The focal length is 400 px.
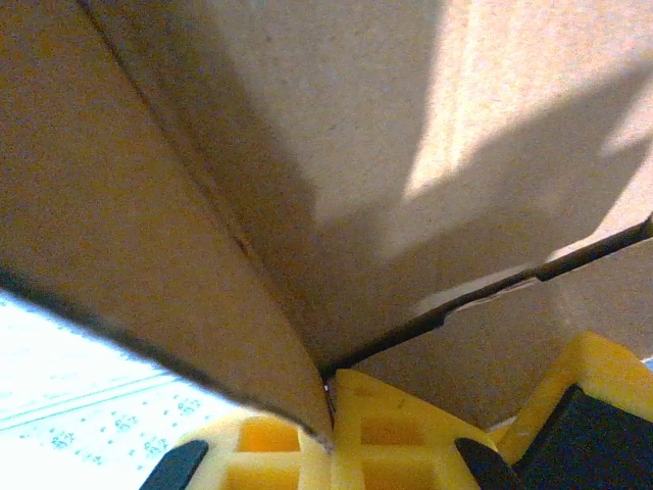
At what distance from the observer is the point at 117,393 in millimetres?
788

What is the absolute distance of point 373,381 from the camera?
0.282 feet

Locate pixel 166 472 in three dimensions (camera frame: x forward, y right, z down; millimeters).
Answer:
(56, -23, 32)

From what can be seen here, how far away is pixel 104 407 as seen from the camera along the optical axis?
0.78 m

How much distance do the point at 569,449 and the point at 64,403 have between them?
3.043 feet

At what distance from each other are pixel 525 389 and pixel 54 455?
3.010 feet

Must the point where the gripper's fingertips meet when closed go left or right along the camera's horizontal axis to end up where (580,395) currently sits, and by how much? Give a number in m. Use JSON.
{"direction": "right", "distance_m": 0.065}

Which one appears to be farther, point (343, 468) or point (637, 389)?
point (637, 389)

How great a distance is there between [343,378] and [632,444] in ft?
0.25

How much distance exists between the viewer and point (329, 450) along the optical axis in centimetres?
6.1

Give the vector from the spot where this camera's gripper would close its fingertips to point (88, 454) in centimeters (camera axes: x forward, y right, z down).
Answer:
(63.6, -44.4, 35.2)

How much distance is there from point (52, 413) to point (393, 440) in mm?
954

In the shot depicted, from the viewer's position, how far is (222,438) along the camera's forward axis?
0.216 ft

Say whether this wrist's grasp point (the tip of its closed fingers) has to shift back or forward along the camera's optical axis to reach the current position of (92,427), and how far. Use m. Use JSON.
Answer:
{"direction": "forward", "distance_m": 0.667}

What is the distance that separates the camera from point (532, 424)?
0.10 meters

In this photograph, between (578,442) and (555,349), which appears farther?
(555,349)

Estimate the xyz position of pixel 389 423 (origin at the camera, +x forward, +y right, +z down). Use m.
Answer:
(0.072, 0.011, 0.032)

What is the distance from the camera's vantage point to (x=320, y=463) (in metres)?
0.06

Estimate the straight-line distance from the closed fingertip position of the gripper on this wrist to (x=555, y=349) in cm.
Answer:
7.2

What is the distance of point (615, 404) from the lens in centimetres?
10.2

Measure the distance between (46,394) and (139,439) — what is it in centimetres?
19.9

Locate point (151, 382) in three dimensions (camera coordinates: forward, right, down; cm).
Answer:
(77.9, -34.7, 26.9)

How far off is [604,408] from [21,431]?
1009mm

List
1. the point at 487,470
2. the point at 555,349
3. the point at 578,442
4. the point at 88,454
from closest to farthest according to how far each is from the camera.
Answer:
the point at 487,470 < the point at 578,442 < the point at 555,349 < the point at 88,454

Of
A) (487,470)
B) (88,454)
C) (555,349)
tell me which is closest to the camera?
(487,470)

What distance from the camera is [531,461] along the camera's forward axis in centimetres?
9.7
